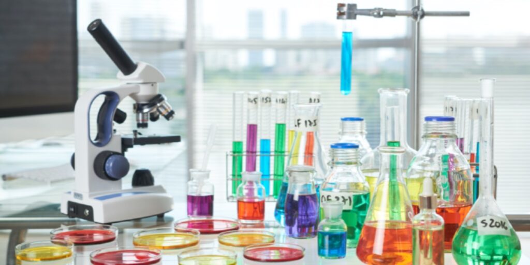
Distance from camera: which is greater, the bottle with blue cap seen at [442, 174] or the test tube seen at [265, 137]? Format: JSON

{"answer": "test tube"}

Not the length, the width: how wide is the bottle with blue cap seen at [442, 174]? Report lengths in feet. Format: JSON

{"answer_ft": 0.3}

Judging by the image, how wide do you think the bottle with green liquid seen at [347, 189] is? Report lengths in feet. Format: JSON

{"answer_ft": 0.2}

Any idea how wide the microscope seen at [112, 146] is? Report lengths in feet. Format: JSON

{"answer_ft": 0.5}

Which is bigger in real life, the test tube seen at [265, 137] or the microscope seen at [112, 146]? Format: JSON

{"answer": "microscope"}

